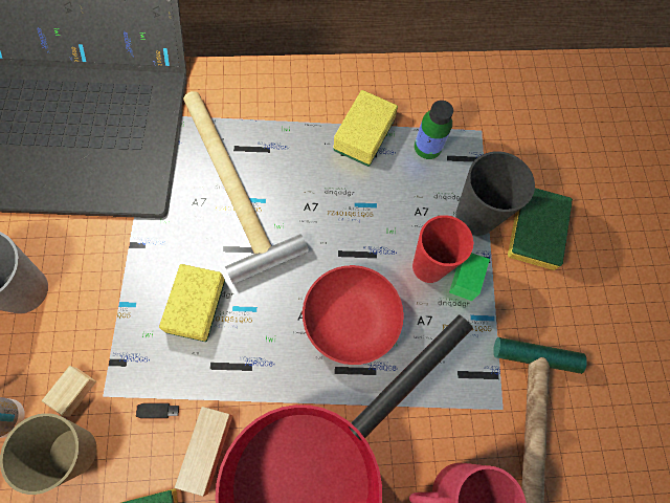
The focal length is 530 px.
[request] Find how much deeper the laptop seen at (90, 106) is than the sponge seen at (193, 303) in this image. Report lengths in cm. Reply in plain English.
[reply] The extra depth of the laptop seen at (90, 106) over the sponge seen at (193, 303) is 11.5 cm.
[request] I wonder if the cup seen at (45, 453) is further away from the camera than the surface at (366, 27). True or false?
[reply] false
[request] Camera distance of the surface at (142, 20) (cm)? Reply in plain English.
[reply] The camera is separated from the surface at (142, 20) by 76.5 cm.
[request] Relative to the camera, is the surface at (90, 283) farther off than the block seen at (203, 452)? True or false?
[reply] true
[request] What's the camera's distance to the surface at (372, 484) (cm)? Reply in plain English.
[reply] The camera depth at the surface at (372, 484) is 59.6 cm.
